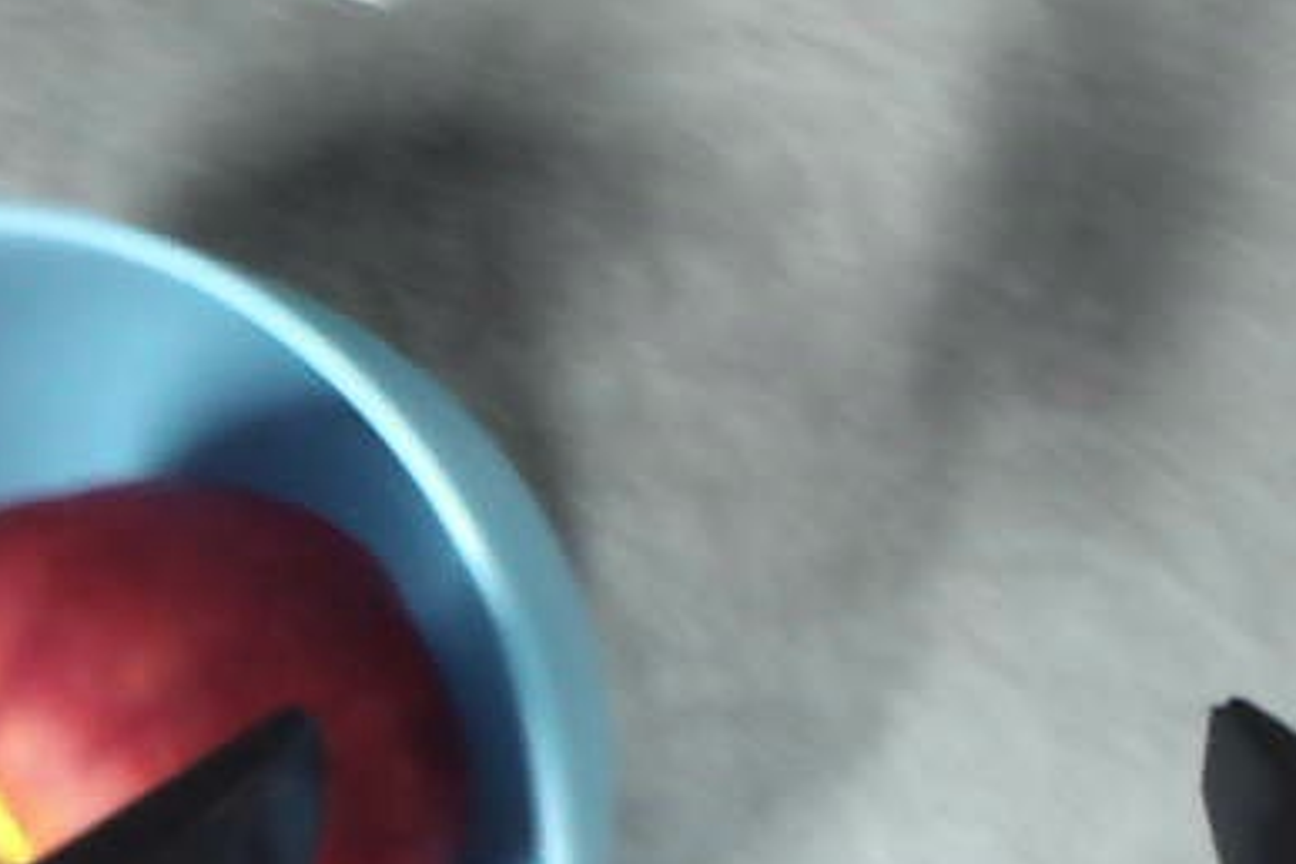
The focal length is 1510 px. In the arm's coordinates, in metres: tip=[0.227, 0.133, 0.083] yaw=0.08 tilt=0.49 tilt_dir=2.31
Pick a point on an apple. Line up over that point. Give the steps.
Apple: at (8, 671)
Where the gripper would land: (924, 640)
Gap right in the picture ≈ -0.069 m
Gap up in the picture ≈ 0.004 m
Picture right, in the arm's axes = (cos(yaw), sin(yaw)) = (cos(0.08), sin(0.08)) = (0.997, 0.080)
Picture up, in the arm's axes = (-sin(yaw), cos(yaw)) = (-0.080, 0.997)
Move = gap right · picture right + gap up · picture up = -0.069 · (0.997, 0.080) + 0.004 · (-0.080, 0.997) = (-0.069, -0.002) m
New position = tip + move = (0.227, 0.133) + (-0.069, -0.002) = (0.158, 0.131) m
Distance to move = √((-0.069)² + (-0.002)²) = 0.069 m
Already lined up (within 0.02 m)? 0.069 ≥ 0.02, so no
